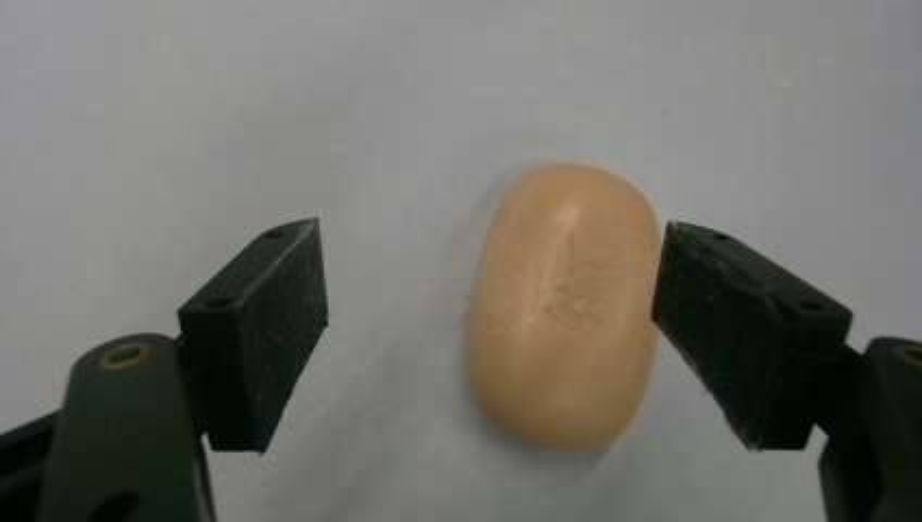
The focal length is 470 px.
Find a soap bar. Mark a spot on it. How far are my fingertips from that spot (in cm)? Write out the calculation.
Where the fingertips would meet: pixel (482, 240), depth ≈ 10.8 cm
Soap bar: pixel (562, 336), depth ≈ 13.7 cm
Ahead = object depth - fingertip depth = 13.7 - 10.8 = 2.9 cm
Right of the fingertips ≈ 2.5 cm
Down from the fingertips ≈ 2.6 cm
Distance = √(ahead² + right² + down²) = √(2.9² + 2.5² + 2.6²) = 4.6 cm
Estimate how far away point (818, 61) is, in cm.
20.5
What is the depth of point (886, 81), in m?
0.204
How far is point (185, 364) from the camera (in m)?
0.071
